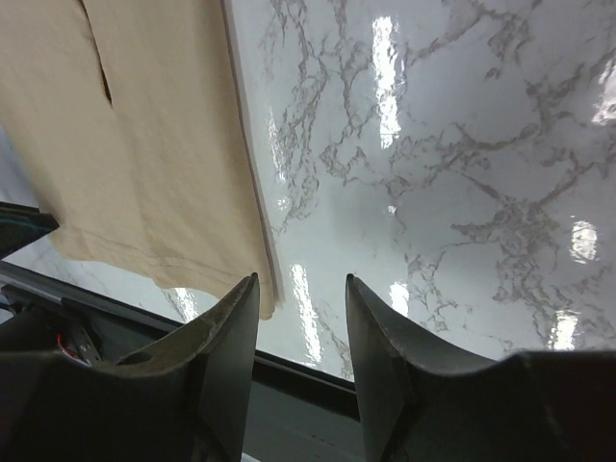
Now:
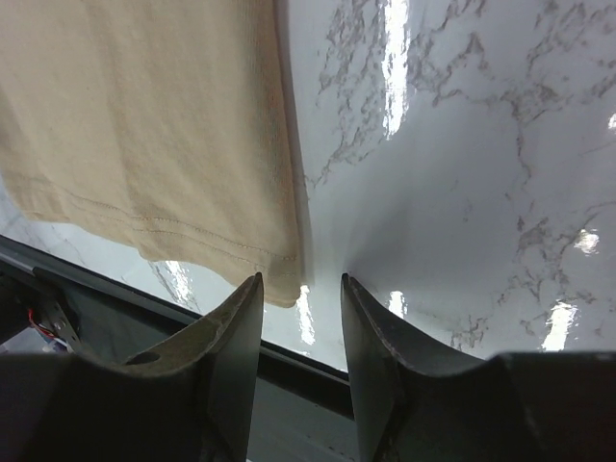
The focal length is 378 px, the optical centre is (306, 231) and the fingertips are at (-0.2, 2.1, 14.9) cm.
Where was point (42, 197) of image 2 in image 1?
[72, 241]
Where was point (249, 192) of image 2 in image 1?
[234, 238]
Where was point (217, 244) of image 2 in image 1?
[212, 275]
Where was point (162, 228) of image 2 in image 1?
[171, 263]
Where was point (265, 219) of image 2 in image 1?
[245, 256]
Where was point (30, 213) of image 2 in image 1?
[63, 254]
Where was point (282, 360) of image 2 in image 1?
[275, 367]
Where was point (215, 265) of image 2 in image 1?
[212, 290]
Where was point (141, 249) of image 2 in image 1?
[155, 279]
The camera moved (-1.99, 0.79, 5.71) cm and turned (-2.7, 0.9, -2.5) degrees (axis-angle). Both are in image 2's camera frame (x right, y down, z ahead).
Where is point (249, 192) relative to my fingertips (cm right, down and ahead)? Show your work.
Same point in image 1: (234, 238)
Lens distortion: small
With the camera's turn undone = (234, 238) rotated by (2.7, -0.9, 2.5) degrees = (228, 217)
Disparity in y = 217 - 192 = 25 px
Pixels from centre = 217 - 231 = -14 px
Depth = (focal length × move down - pixels from centre × move ahead) / disparity = (378 × 0.79 - (-14) × 5.71) / 25 = (298.62 - (-79.94)) / 25 = 378.56 / 25 = 15.1 cm
Right of the camera = (x - centre x) × depth / focal length = (249 - 306) × 15.1 / 378 = -2.3 cm
Down from the camera = (y - centre y) × depth / focal length = (192 - 231) × 15.1 / 378 = -1.6 cm
Offset = (right, down, depth) - fingertips = (-2.3, -1.6, 15.1) - (-0.2, 2.1, 14.9) = (-2.1, -3.7, 0.2) cm
Would closing now pinch that exact spot? no
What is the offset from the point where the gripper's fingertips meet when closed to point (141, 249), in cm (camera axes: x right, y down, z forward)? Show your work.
Same point in image 1: (155, 279)
Lens distortion: small
With the camera's turn undone = (155, 279) rotated by (2.7, -0.9, 2.5) degrees = (147, 254)
Disparity in x = 147 - 141 = 6 px, too small to triangulate
Estimated depth ≈ 21.0 cm
Right of the camera = (x - centre x) × depth / focal length = (141 - 306) × 21.0 / 378 = -9.2 cm
Down from the camera = (y - centre y) × depth / focal length = (249 - 231) × 21.0 / 378 = 1.0 cm
Offset = (right, down, depth) - fingertips = (-9.2, 1.0, 21.0) - (-0.2, 2.1, 14.9) = (-9.0, -1.1, 6.1) cm
Would closing now pinch that exact spot? no
